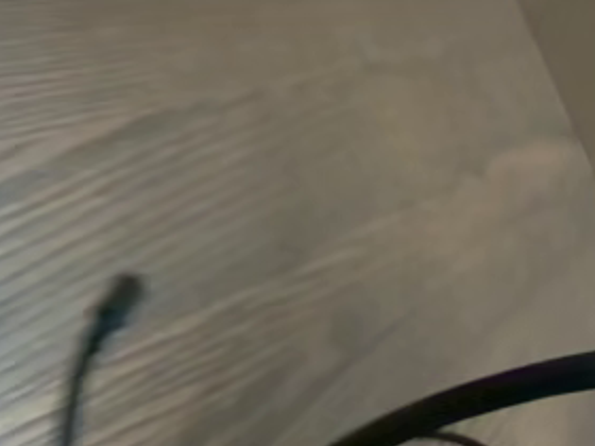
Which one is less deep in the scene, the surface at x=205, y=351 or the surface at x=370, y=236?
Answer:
The surface at x=205, y=351
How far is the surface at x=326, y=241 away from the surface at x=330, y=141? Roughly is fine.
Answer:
8 cm
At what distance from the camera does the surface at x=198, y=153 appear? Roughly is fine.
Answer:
43 cm
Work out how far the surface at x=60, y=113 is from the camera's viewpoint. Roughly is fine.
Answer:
37 cm
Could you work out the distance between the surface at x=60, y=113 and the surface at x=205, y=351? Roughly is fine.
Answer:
15 cm
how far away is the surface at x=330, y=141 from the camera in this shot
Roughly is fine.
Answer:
53 cm
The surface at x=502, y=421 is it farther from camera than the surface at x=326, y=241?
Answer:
Yes
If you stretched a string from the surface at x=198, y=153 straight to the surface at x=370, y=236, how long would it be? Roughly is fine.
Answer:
16 cm
